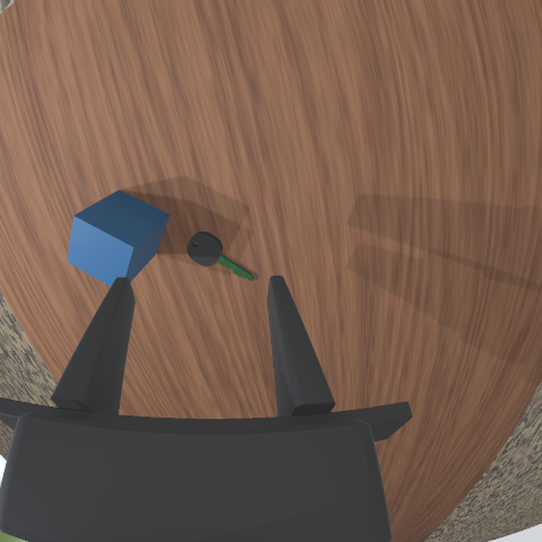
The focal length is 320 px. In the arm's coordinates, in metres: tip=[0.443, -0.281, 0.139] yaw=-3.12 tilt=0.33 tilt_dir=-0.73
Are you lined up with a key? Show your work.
Key: at (212, 254)
Spot straight below the gripper: (237, 221)
Gap right in the picture ≈ -0.014 m
Gap up in the picture ≈ -0.023 m
Picture right, in the arm's axes = (cos(yaw), sin(yaw)) = (cos(-3.12), sin(-3.12)) = (-1.000, -0.022)
Picture up, in the arm's axes = (-sin(yaw), cos(yaw)) = (0.022, -1.000)
Move = gap right × picture right + gap up × picture up = -0.014 × (-1.000, -0.022) + (-0.023) × (0.022, -1.000) = (0.013, 0.023) m
Target = tip + move = (0.443, -0.281) + (0.013, 0.023) = (0.456, -0.258) m
Distance to move = √(0.013² + 0.023²) = 0.026 m
Lined up (within 0.02 m)? 0.026 ≥ 0.02, so no
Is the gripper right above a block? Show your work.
Block: at (115, 237)
Spot straight below the gripper: (237, 221)
Gap right in the picture ≈ -0.055 m
Gap up in the picture ≈ 0.006 m (as if seen from straight overhead; perspective puts the point's pixel below the landing spot)
Picture right, in the arm's axes = (cos(yaw), sin(yaw)) = (cos(-3.12), sin(-3.12)) = (-1.000, -0.022)
Picture up, in the arm's axes = (-sin(yaw), cos(yaw)) = (0.022, -1.000)
Move = gap right × picture right + gap up × picture up = -0.055 × (-1.000, -0.022) + 0.006 × (0.022, -1.000) = (0.055, -0.005) m
Target = tip + move = (0.443, -0.281) + (0.055, -0.005) = (0.498, -0.286) m
Distance to move = √(0.055² + (-0.005)²) = 0.055 m
Lined up (within 0.02 m)? 0.055 ≥ 0.02, so no
